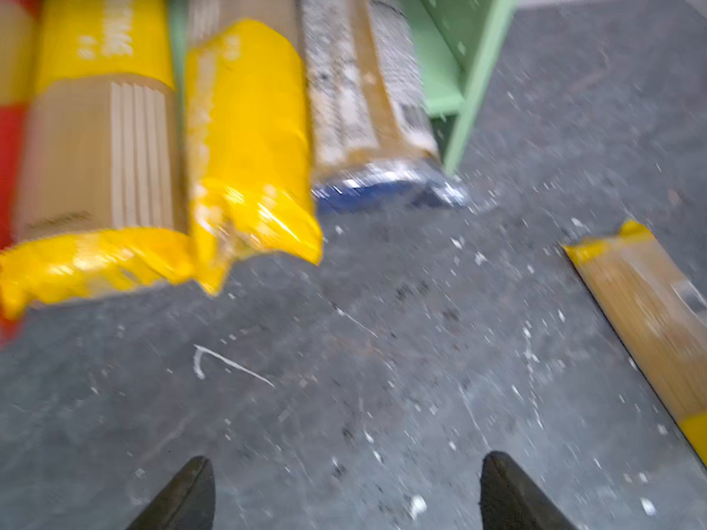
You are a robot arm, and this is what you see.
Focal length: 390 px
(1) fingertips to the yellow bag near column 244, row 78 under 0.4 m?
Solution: yes
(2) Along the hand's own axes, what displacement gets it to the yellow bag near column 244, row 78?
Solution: 0.055 m to the left / 0.074 m up / 0.168 m forward
